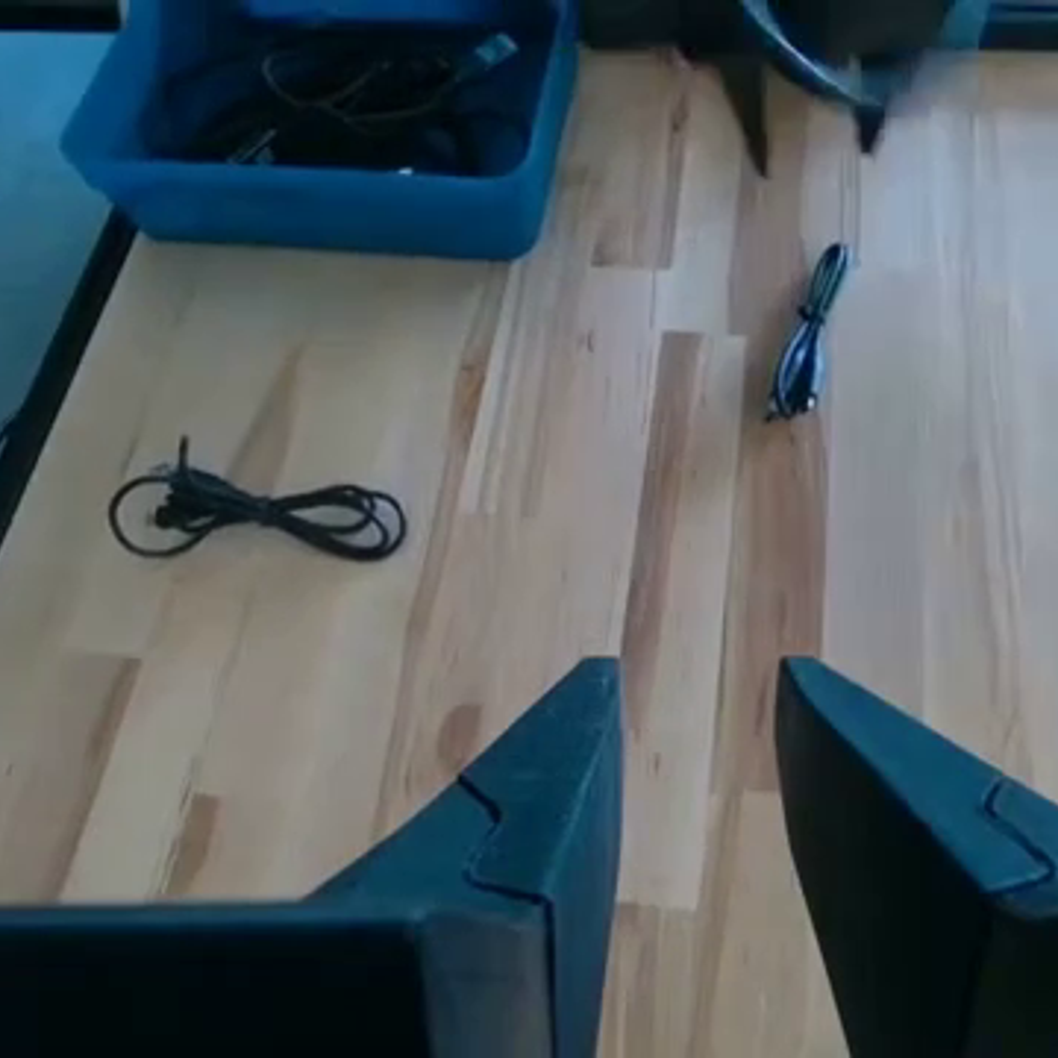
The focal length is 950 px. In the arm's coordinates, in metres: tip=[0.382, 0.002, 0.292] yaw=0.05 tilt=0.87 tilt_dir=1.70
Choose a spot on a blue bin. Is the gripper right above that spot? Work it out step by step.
Blue bin: at (436, 216)
Spot straight below the gripper: (720, 951)
Offset right in the picture ≈ -0.133 m
Offset up in the picture ≈ 0.352 m
Picture right, in the arm's axes = (cos(yaw), sin(yaw)) = (cos(0.05), sin(0.05)) = (0.999, 0.050)
Picture up, in the arm's axes = (-sin(yaw), cos(yaw)) = (-0.050, 0.999)
Move = offset right × picture right + offset up × picture up = -0.133 × (0.999, 0.050) + 0.352 × (-0.050, 0.999) = (-0.150, 0.345) m
Goal = tip + move = (0.382, 0.002) + (-0.150, 0.345) = (0.232, 0.347) m
Length of the move = √((-0.150)² + 0.345²) = 0.376 m
Lined up (within 0.02 m)? 0.376 ≥ 0.02, so no
